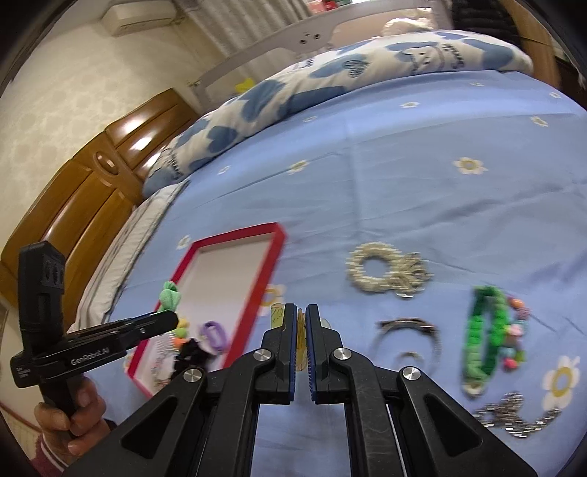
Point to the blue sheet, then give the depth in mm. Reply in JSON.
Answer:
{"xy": [367, 183], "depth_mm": 315}

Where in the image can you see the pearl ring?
(371, 271)

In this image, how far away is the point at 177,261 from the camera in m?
0.446

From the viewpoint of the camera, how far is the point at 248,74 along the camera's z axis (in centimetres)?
120.2

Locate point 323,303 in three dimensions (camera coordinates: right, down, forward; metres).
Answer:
(0.026, 0.053, 0.227)

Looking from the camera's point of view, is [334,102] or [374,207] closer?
[374,207]

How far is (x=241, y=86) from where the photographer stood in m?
1.282

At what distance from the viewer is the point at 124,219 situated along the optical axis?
2.941ft

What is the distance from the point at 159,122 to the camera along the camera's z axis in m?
1.130

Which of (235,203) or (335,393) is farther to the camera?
(235,203)

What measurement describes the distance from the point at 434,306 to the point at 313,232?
7.25 inches

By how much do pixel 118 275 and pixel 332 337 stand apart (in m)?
0.743

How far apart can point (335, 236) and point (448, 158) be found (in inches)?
8.62

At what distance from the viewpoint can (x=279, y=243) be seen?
0.306m

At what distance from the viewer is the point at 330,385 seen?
0.064 m

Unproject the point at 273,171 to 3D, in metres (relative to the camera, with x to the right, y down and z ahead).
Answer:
(-0.057, -0.184, 0.492)

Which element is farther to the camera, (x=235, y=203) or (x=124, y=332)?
(x=235, y=203)

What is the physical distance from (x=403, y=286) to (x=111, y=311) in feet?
2.396

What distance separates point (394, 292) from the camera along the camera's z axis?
0.197m
